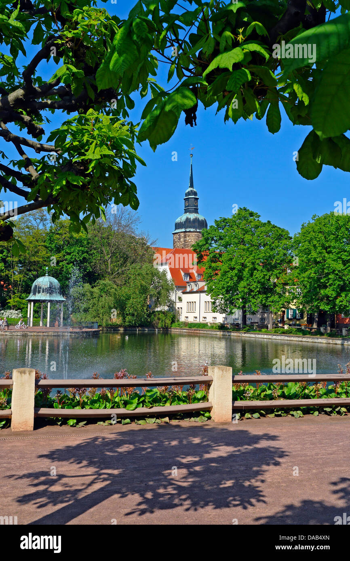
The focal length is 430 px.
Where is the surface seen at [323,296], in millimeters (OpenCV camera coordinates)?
(16090, 1690, 47250)

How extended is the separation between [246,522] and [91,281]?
64.9m

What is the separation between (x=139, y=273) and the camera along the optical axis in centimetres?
5903

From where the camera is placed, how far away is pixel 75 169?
4.60 m

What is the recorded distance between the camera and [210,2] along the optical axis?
178cm

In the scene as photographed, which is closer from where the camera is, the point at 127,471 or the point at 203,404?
the point at 127,471

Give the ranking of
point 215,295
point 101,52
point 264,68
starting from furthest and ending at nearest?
1. point 215,295
2. point 101,52
3. point 264,68

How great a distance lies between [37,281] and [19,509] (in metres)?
46.6

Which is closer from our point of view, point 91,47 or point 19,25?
point 19,25

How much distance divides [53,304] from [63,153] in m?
56.3

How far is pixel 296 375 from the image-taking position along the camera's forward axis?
415 inches

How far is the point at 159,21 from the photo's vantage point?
173 centimetres

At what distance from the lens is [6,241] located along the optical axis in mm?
5965

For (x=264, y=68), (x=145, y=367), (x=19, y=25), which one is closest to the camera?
(x=264, y=68)

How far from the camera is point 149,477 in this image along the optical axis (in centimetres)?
603

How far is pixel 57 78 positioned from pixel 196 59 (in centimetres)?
387

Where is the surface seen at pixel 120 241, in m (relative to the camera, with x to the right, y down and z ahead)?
(-8.48, -6.09, 67.88)

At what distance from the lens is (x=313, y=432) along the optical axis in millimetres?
8898

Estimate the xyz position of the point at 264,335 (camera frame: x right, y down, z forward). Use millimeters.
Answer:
(10007, 6122, 48625)

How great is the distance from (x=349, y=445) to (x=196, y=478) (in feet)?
11.4

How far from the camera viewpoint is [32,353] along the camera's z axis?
28172 mm

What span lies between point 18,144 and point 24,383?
4.73 metres

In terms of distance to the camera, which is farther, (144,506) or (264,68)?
(144,506)
